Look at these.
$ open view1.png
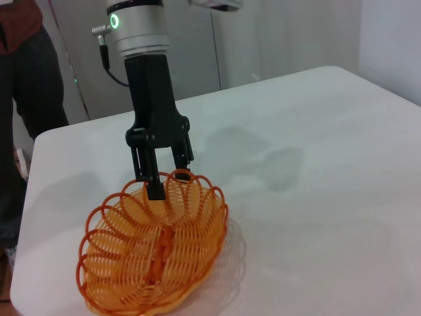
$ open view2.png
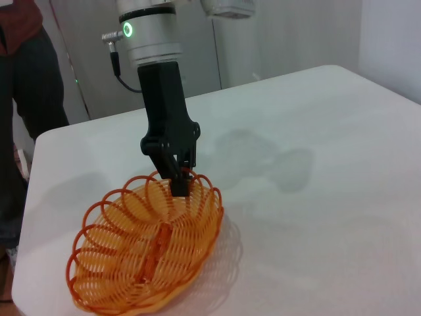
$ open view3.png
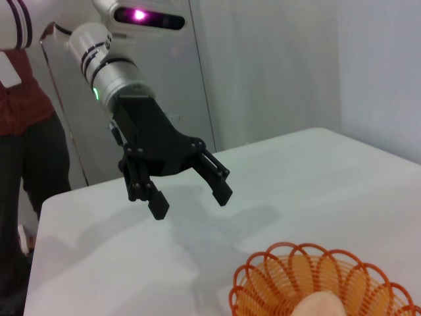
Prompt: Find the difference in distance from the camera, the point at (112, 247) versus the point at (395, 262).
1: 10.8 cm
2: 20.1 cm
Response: 1

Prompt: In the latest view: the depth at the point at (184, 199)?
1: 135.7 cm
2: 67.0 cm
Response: 2

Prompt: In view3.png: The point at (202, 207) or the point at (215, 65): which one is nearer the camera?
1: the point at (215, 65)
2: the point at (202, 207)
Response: 2

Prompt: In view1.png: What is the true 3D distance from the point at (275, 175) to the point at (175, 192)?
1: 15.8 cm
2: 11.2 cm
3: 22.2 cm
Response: 1

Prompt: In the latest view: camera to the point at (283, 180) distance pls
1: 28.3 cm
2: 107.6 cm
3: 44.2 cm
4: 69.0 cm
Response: 4

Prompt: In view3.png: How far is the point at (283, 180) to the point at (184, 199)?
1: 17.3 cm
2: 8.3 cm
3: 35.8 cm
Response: 1

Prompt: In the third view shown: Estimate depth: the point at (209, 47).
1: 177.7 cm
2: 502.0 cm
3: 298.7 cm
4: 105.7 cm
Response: 1

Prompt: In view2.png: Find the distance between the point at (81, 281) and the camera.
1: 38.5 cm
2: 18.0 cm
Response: 1

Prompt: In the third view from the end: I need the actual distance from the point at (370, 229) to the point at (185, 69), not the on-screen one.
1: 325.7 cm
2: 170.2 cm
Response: 2

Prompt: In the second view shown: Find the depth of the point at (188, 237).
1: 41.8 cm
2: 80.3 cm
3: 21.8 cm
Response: 1

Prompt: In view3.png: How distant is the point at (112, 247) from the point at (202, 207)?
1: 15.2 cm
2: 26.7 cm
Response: 1

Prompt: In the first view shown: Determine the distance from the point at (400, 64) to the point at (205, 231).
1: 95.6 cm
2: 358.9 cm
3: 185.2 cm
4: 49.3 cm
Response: 4

